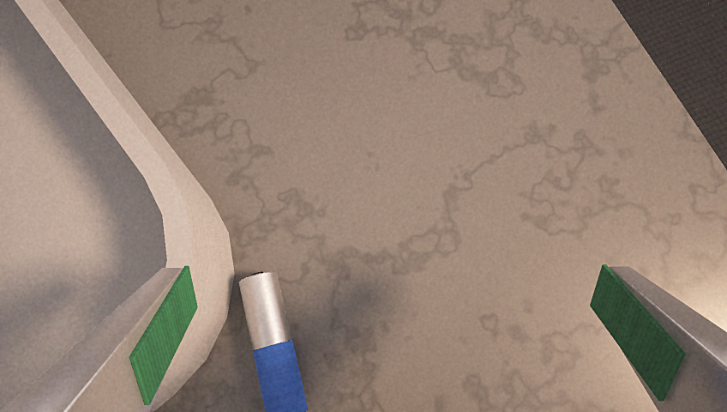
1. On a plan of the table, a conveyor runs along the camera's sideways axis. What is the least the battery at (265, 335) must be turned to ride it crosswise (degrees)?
12
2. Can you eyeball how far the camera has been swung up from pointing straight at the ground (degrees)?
15
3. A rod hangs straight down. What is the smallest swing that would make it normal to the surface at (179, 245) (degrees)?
0
